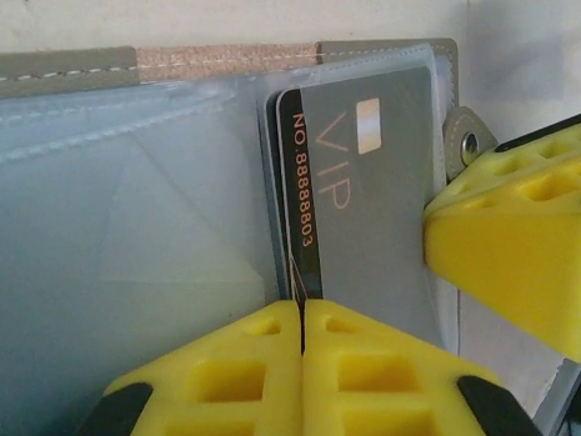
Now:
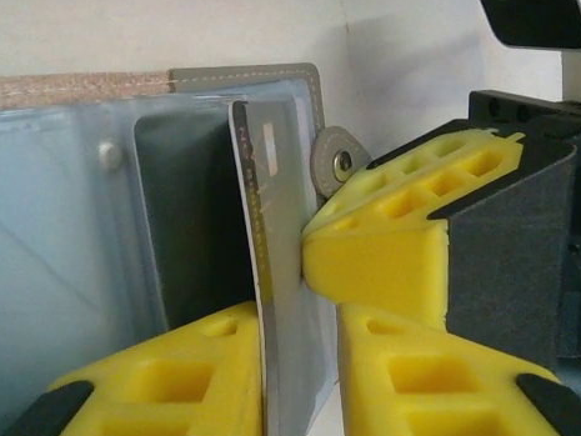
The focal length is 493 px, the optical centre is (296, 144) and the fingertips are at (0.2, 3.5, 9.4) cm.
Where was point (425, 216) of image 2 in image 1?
[580, 201]
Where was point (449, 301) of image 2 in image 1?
out of view
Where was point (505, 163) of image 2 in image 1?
out of view
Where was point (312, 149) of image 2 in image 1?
[444, 128]
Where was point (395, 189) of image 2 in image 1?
[535, 172]
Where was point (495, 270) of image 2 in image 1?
out of view
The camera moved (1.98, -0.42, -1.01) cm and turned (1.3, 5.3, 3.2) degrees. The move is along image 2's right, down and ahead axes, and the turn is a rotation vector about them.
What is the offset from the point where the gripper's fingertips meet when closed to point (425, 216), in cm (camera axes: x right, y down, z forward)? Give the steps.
Same point in image 1: (580, 201)
Lens distortion: small
Corrected for the turn = (580, 201) rotated by (-1.3, -5.3, -3.2) degrees = (526, 195)
Parallax in x = 526 - 425 = 101 px
Pixels from centre = 526 - 296 = 230 px
Depth = (focal length * move right - pixels from centre * move ahead) / parallax = (493 * 1.98 - 230 * (-1.01)) / 101 = (976.14 - (-232.3)) / 101 = 1208.44 / 101 = 12.0 cm
Right of the camera = (x - centre x) * depth / focal length = (425 - 296) * 12.0 / 493 = 3.1 cm
Down from the camera = (y - centre y) * depth / focal length = (216 - 144) * 12.0 / 493 = 1.8 cm
From the fingertips = (right, down, depth) - fingertips = (3.1, 1.8, 12.0) - (0.2, 3.5, 9.4) = (2.9, -1.7, 2.6) cm
Between the fingers? no
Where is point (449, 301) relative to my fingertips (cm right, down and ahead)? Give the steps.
Same point in image 1: out of view, so can't triangulate
Depth by eye ≈ 11.2 cm
Right of the camera = (x - centre x) * depth / focal length = (449 - 296) * 11.2 / 493 = 3.5 cm
Down from the camera = (y - centre y) * depth / focal length = (301 - 144) * 11.2 / 493 = 3.6 cm
From the fingertips = (right, down, depth) - fingertips = (3.5, 3.6, 11.2) - (0.2, 3.5, 9.4) = (3.3, 0.1, 1.8) cm
Between the fingers? no
